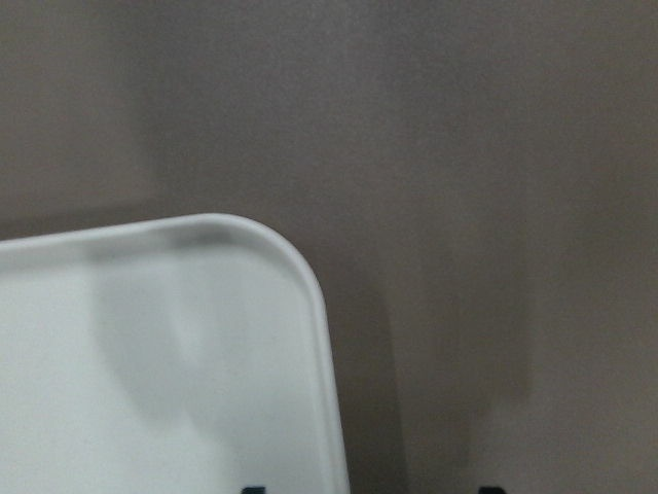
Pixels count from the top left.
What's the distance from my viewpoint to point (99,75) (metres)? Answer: 0.154m.
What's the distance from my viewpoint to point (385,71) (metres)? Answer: 0.150m.
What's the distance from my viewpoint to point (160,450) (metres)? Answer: 0.165m.
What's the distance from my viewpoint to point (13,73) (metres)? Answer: 0.154m.
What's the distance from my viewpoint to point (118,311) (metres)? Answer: 0.160m.
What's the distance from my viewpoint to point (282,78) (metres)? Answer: 0.152m.
